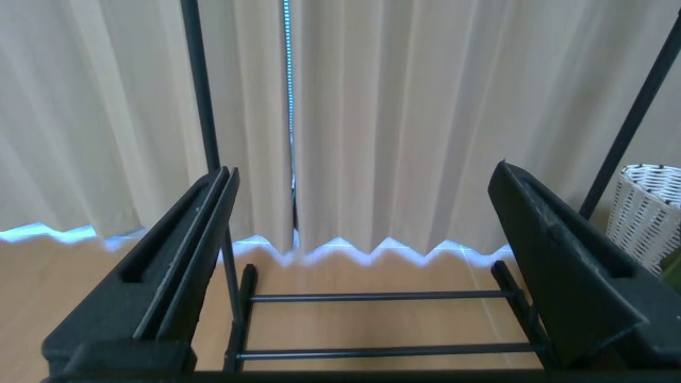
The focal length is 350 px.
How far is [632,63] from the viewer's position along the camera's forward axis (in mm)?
727

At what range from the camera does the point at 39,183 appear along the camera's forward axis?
98.8 cm

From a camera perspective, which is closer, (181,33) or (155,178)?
(181,33)

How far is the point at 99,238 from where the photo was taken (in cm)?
111.3

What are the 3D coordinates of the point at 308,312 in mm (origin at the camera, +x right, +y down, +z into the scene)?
(-68, 326, 906)

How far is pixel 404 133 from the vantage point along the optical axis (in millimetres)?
881

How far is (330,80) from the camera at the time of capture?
0.808 meters

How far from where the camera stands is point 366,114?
821 mm

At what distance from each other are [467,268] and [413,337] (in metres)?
0.309

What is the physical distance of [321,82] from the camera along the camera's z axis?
797 mm

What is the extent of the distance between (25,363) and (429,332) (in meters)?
0.947

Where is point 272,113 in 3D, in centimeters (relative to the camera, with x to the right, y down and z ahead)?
(-14.5, -17.8, 82.2)

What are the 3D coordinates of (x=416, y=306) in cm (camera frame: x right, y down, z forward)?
(22.2, 31.9, 92.3)

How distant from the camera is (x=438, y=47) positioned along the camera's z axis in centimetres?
74.8

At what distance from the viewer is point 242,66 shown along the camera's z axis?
2.675 feet

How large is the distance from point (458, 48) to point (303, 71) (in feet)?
1.087

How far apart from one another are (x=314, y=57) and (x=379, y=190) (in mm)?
384

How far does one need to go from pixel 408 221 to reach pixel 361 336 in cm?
34.9

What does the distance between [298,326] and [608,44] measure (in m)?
0.946

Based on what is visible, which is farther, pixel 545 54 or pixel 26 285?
pixel 26 285
